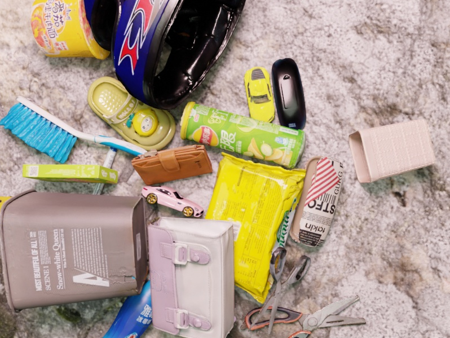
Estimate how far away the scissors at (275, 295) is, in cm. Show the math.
Edges: (283, 247), (250, 330)
Real size across the line of sight ≈ 15.7 cm
Size in pixels = √((283 - 250)² + (330 - 247)²) = 89 px
Focal length ≈ 520 px
Distance = focal length × real size / size in pixels = 520 × 15.7 / 89 = 91.7 cm
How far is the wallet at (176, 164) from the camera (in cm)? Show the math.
Edges: (136, 171), (208, 156)
Real size across the line of sight ≈ 13.3 cm
Size in pixels = √((208 - 136)² + (171 - 156)²) = 74 px
Distance = focal length × real size / size in pixels = 520 × 13.3 / 74 = 93.5 cm
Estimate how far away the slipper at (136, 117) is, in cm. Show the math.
Edges: (88, 89), (170, 141)
Real size across the line of sight ≈ 18.1 cm
Size in pixels = √((170 - 88)² + (141 - 89)²) = 97 px
Distance = focal length × real size / size in pixels = 520 × 18.1 / 97 = 97.0 cm
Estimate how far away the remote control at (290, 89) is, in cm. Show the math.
Edges: (283, 58), (294, 129)
Real size across the line of sight ≈ 13.0 cm
Size in pixels = √((294 - 283)² + (129 - 58)²) = 72 px
Distance = focal length × real size / size in pixels = 520 × 13.0 / 72 = 93.9 cm
